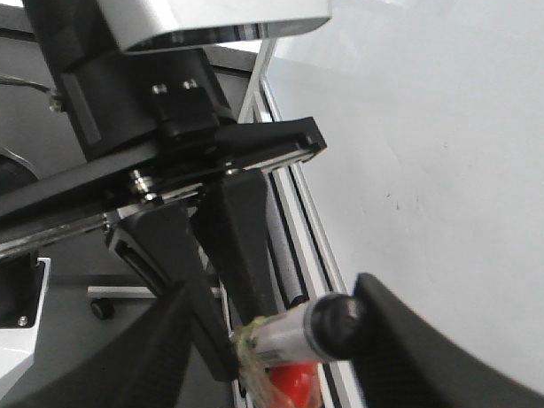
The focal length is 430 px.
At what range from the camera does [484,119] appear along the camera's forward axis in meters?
0.31

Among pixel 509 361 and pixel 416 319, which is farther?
pixel 509 361

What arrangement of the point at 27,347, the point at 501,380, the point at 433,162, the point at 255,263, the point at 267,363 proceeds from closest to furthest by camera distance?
the point at 501,380 < the point at 267,363 < the point at 255,263 < the point at 433,162 < the point at 27,347

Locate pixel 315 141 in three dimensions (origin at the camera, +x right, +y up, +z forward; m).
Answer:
(0.021, 0.029, 0.202)

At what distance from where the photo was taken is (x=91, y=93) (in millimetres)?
159

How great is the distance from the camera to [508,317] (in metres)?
0.28

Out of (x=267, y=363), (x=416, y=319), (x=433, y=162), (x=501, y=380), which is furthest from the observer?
(x=433, y=162)

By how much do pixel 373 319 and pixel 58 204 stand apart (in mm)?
111

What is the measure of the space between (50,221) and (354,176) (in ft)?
1.19

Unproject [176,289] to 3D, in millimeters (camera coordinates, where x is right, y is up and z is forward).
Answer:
(-23, -21, 105)

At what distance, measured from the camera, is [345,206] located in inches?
19.23

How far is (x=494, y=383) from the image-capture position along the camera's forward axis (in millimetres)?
68

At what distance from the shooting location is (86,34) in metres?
0.16

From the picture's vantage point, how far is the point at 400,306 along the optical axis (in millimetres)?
95

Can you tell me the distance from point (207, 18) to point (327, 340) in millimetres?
82

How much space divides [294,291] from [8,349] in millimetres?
333

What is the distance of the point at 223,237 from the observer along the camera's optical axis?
166mm

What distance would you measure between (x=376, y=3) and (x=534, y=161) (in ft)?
0.88

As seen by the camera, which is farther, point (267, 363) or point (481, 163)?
point (481, 163)

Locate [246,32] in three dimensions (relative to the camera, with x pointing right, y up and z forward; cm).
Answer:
(-0.7, 4.6, 11.7)

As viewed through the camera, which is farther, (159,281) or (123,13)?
(159,281)

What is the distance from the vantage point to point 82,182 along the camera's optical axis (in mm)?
146

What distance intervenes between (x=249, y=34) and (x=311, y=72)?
0.51m
